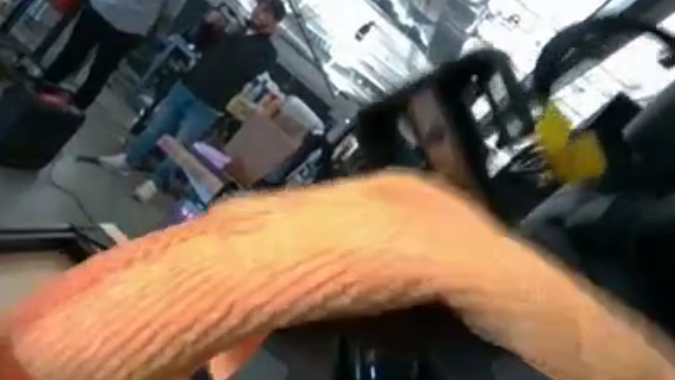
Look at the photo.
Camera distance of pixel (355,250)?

Pixel (355,250) sits about 80 millimeters away.

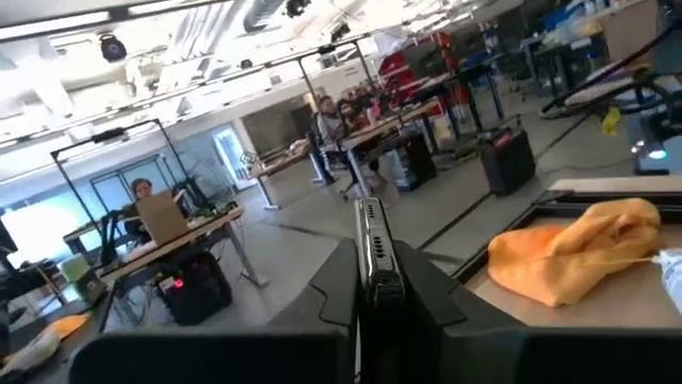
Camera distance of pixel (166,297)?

Pixel (166,297) sits about 2713 millimeters away.

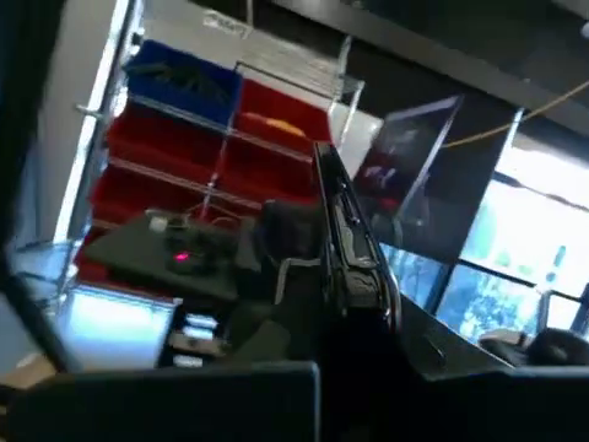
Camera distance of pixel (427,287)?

Pixel (427,287) sits about 3881 millimeters away.

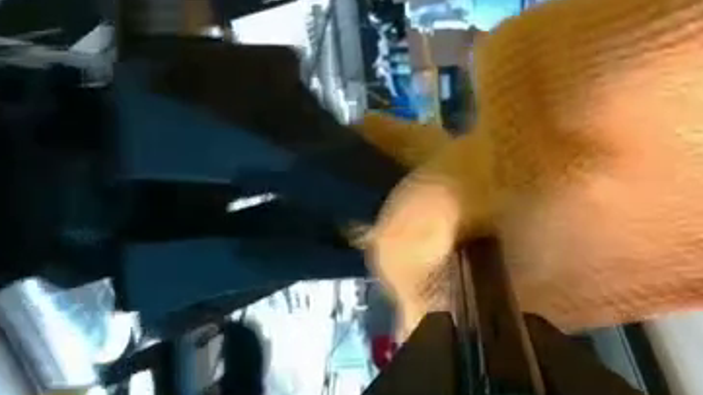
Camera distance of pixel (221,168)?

Pixel (221,168) sits about 151 millimeters away.

